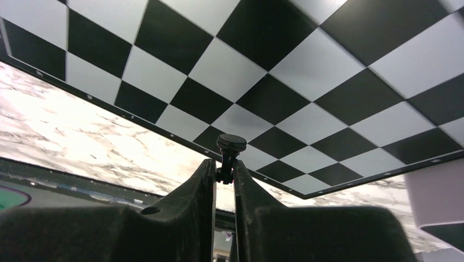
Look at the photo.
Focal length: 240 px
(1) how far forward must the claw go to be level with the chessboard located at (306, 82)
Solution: approx. 0.016 meters
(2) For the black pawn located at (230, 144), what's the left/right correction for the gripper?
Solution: right by 0.004 meters
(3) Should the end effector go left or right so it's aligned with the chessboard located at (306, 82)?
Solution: right
